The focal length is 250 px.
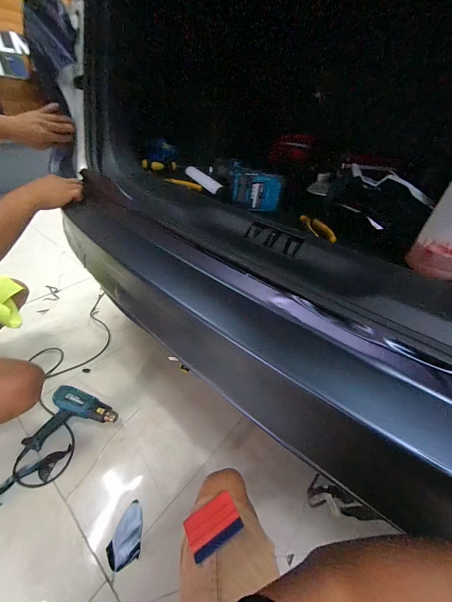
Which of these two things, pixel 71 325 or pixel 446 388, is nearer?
pixel 446 388

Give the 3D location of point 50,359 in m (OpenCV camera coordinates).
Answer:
(-0.726, 0.245, 1.030)

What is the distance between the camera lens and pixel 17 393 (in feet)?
2.14

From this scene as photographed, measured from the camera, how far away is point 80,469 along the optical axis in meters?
0.76

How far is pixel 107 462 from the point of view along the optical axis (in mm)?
788

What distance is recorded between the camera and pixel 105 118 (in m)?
0.66

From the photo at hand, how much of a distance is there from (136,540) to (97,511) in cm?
13.4

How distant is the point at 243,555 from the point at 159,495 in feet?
1.30

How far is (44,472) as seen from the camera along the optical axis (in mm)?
759

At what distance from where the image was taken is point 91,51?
58.2cm

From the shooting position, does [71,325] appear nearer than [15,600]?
No

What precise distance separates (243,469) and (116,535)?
0.39 metres

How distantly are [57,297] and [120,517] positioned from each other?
111.2cm

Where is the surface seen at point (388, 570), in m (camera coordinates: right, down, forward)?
(0.143, 0.238, 0.220)

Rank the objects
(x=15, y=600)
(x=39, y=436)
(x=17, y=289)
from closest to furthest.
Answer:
1. (x=15, y=600)
2. (x=39, y=436)
3. (x=17, y=289)

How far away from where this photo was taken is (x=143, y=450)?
0.83 meters

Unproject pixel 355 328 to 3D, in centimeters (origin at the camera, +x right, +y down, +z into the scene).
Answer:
(15.6, 3.3, 30.1)

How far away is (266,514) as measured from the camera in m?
0.74

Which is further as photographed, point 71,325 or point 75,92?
point 71,325

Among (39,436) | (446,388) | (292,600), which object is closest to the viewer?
(292,600)

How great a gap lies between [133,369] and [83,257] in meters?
0.57

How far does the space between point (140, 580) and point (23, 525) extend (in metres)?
0.34

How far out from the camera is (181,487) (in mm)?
759
